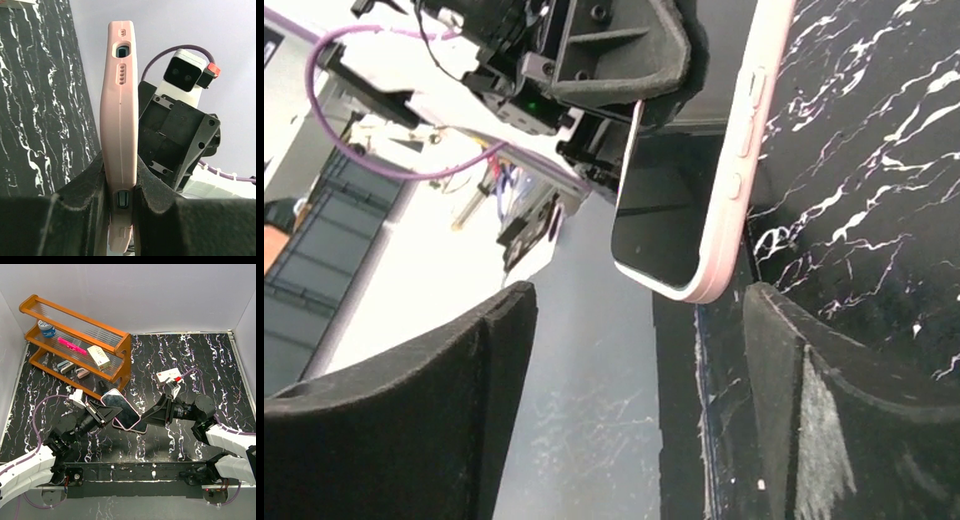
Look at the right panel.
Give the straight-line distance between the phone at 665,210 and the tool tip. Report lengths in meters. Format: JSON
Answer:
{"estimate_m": 0.037}
